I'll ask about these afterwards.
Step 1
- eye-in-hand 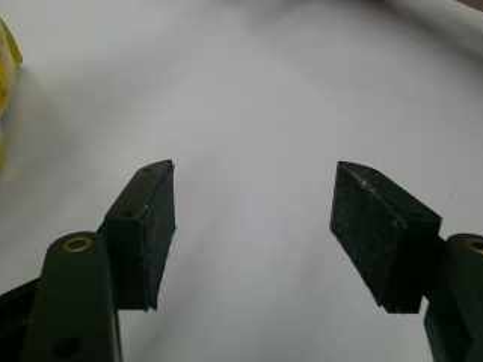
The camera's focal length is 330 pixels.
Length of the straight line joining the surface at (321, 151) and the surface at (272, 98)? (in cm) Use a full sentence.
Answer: A straight line from the surface at (321, 151) to the surface at (272, 98) would be 4.8 centimeters long.
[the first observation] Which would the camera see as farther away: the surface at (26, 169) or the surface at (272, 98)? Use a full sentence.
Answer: Looking at the surface at (26, 169) and the surface at (272, 98), the one further back is the surface at (272, 98).
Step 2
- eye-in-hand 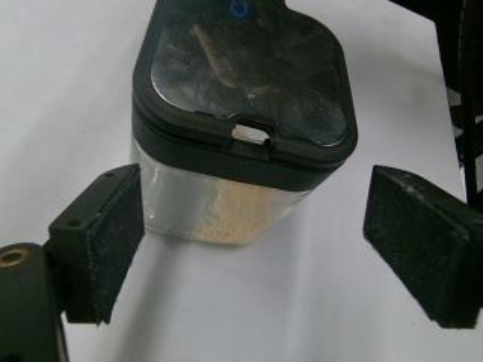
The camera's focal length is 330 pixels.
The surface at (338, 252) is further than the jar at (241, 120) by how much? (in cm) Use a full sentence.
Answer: Subtracting the depth of the jar at (241, 120) from that of the surface at (338, 252) gives 9.1 centimeters.
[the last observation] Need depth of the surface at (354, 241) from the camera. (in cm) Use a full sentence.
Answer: The surface at (354, 241) appears at a camera distance of 19.7 centimeters.
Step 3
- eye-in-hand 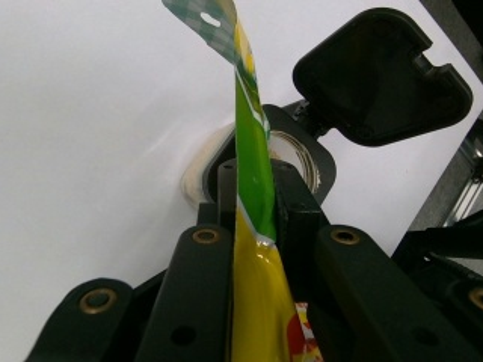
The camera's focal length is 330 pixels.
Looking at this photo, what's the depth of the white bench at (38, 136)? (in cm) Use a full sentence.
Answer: The distance from the camera to the white bench at (38, 136) comes out to 22.4 centimeters.
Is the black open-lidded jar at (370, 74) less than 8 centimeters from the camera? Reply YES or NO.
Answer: NO
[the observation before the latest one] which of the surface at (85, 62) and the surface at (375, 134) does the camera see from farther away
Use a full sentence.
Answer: Looking at the surface at (85, 62) and the surface at (375, 134), the one further back is the surface at (375, 134).
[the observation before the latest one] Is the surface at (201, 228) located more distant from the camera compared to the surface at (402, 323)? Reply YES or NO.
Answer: NO
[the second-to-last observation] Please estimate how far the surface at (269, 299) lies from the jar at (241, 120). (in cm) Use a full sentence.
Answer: The 3D distance between the surface at (269, 299) and the jar at (241, 120) comes to 10.2 centimeters.
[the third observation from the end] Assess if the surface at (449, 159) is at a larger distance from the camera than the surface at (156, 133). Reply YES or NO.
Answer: YES
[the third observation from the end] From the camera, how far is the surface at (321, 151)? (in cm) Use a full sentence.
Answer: Relative to the camera, the surface at (321, 151) sits at a depth of 21.3 centimeters.
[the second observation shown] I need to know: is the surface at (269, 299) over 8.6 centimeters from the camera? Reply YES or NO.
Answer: YES
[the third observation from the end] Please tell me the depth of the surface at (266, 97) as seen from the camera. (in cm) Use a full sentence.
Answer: By my estimate, the surface at (266, 97) is 22.1 centimeters from the camera.
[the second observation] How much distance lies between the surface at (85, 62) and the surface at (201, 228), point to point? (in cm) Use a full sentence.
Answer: Measured in 3D, the distance from the surface at (85, 62) to the surface at (201, 228) is 13.2 centimeters.
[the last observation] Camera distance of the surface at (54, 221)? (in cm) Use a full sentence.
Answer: The range from the camera to the surface at (54, 221) is 22.7 centimeters.
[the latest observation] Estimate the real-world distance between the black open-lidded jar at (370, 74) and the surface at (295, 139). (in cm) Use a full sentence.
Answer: Measured point to point, the black open-lidded jar at (370, 74) and the surface at (295, 139) are 6.0 centimeters apart.
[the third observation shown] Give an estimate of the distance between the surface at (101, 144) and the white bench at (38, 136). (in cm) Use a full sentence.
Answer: The real-world distance between the surface at (101, 144) and the white bench at (38, 136) is approximately 4.3 centimeters.
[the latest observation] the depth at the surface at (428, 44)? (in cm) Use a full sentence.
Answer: The range from the camera to the surface at (428, 44) is 14.3 centimeters.
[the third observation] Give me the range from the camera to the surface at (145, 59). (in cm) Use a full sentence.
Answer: The distance from the camera to the surface at (145, 59) comes out to 25.4 centimeters.
